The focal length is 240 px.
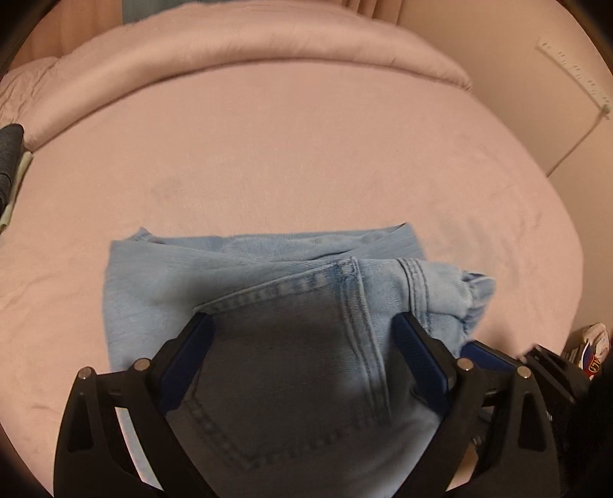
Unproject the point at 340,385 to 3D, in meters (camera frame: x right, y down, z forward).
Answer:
(0.017, 0.065, 0.102)

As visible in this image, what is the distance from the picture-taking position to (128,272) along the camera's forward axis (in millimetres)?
111

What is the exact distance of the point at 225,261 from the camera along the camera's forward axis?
123 millimetres

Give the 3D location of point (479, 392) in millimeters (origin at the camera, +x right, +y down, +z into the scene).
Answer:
(54, 44, 49)

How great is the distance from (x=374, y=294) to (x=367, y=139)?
0.555ft

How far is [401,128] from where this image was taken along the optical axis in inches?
9.28

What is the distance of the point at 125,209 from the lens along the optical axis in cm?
14.4

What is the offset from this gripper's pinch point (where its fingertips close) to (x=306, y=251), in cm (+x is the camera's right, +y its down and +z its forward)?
(0.0, -3.5, 0.8)

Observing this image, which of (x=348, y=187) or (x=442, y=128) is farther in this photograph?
(x=442, y=128)

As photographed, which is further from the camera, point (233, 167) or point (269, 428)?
point (233, 167)

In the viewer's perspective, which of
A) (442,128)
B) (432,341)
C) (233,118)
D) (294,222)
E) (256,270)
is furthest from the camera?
(442,128)

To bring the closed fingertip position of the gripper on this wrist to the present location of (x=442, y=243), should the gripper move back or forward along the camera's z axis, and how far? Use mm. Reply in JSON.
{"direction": "forward", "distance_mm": 36}

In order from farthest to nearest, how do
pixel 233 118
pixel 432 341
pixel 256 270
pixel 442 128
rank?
pixel 442 128, pixel 233 118, pixel 256 270, pixel 432 341

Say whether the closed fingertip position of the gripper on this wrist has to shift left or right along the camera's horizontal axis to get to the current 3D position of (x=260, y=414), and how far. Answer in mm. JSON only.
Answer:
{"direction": "left", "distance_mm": 23}

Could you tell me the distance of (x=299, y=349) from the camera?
107 mm

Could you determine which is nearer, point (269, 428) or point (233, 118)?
point (269, 428)

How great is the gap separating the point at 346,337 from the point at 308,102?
0.24 metres

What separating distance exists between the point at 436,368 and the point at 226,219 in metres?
0.14

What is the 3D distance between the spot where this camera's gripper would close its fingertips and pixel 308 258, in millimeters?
32

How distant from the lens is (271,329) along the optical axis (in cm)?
10.9

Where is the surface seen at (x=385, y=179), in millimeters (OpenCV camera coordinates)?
(68, -62, 189)

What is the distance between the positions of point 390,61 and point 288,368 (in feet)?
1.75

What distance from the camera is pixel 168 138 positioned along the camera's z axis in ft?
0.60

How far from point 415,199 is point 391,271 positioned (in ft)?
0.34

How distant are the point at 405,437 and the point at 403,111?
0.35 meters

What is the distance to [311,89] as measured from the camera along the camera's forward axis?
249 mm

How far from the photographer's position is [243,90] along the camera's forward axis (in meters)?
0.23
